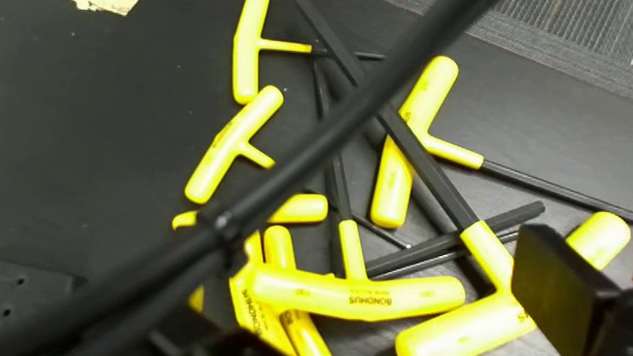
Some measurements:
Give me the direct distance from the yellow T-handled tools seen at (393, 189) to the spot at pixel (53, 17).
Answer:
~24.2 cm
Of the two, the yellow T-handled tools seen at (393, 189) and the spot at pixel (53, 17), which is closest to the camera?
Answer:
The yellow T-handled tools seen at (393, 189)
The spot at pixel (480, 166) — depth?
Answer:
~31.8 cm
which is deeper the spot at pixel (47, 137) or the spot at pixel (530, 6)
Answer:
The spot at pixel (530, 6)
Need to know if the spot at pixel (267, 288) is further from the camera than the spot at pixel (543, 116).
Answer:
No
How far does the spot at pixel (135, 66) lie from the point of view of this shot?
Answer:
~34.3 cm
